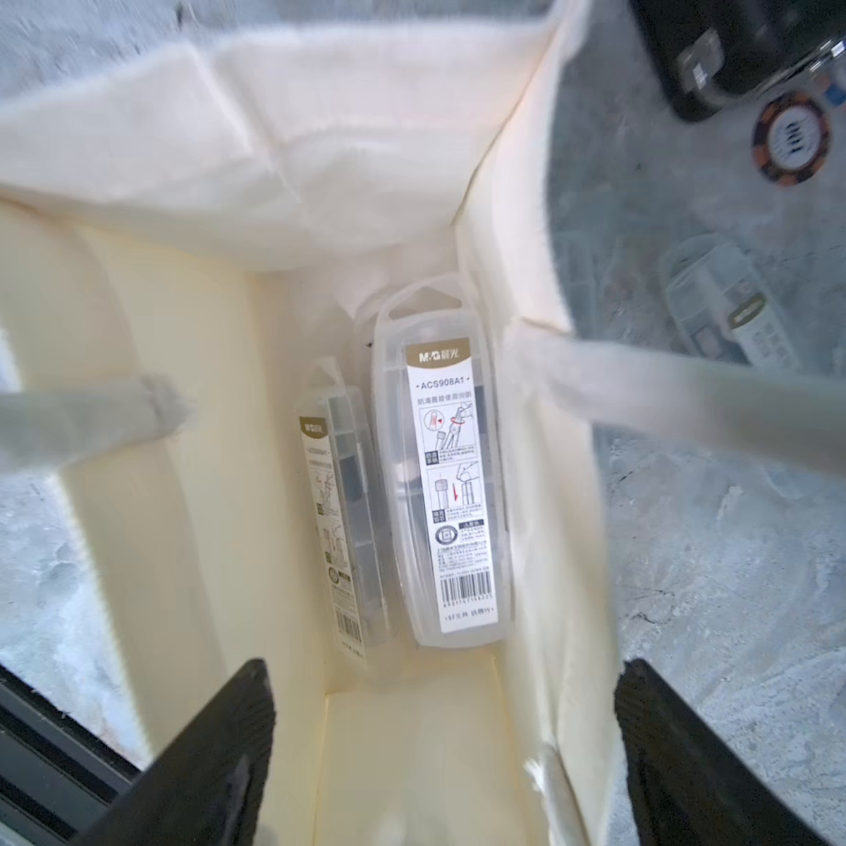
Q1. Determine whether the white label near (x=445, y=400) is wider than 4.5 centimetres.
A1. No

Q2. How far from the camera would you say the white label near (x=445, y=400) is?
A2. 17.8 centimetres

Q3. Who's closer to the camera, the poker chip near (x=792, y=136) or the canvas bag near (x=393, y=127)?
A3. The canvas bag

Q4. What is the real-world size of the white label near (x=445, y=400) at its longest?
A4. 10.9 centimetres

